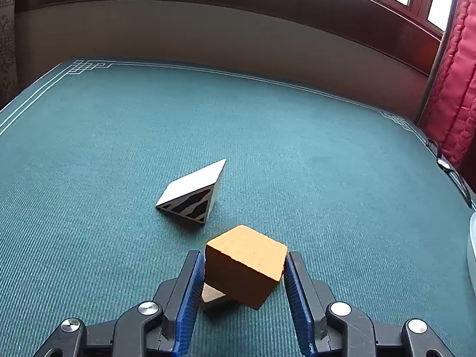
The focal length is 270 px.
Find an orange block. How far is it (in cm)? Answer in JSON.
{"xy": [244, 270], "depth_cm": 9.9}
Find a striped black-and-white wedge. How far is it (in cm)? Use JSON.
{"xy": [192, 194], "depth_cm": 17.9}
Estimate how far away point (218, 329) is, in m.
0.139
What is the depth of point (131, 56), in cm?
47.0
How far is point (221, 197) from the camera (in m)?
0.220
